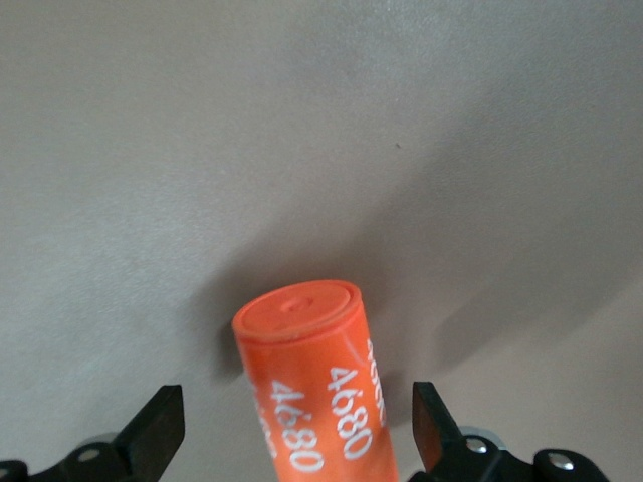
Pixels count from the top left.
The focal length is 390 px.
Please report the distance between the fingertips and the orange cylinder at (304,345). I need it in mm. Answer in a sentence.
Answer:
The distance separating the orange cylinder from the fingertips is 57 millimeters.
